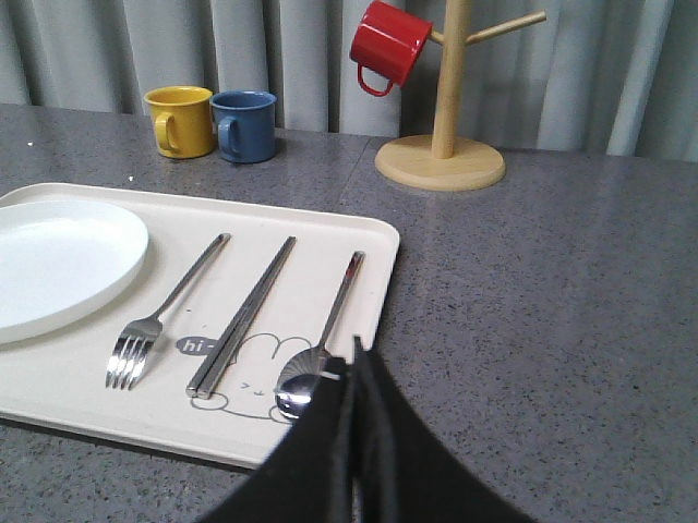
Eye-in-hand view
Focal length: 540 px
estimated 3D distance, pixel [417, 216] to pixel [154, 438] = 318 mm.
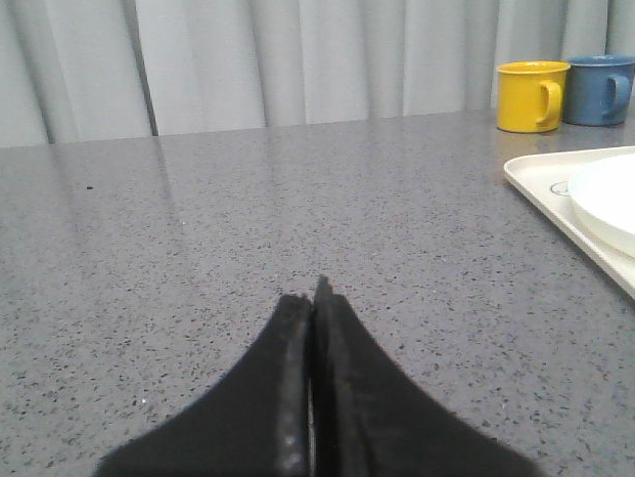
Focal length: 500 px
estimated 3D distance, pixel [129, 249] to pixel [626, 18] = 683 mm.
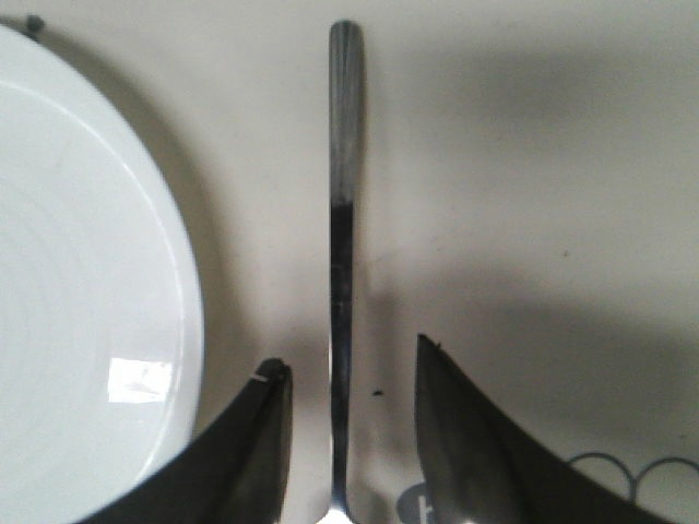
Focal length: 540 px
estimated 3D distance, pixel [109, 508] to pixel [384, 107] = 125 mm.
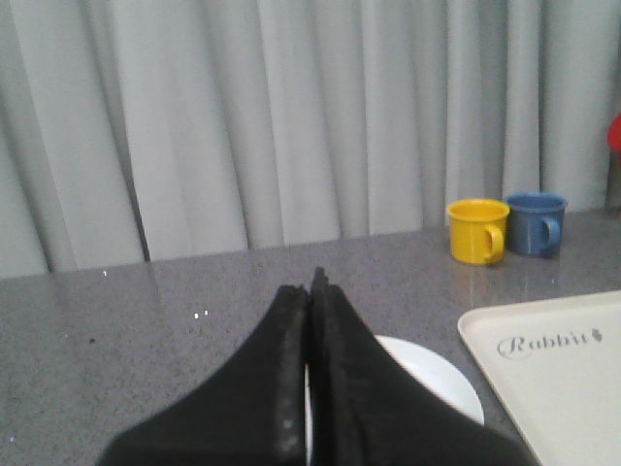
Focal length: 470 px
estimated 3D distance, pixel [98, 384] to pixel [245, 149] = 374 mm.
